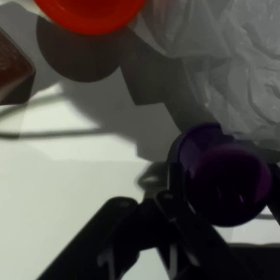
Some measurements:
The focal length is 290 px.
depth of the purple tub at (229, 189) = 148 mm
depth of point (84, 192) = 221 mm
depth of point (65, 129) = 200 mm
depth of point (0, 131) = 199 mm
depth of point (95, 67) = 184 mm
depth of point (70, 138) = 203 mm
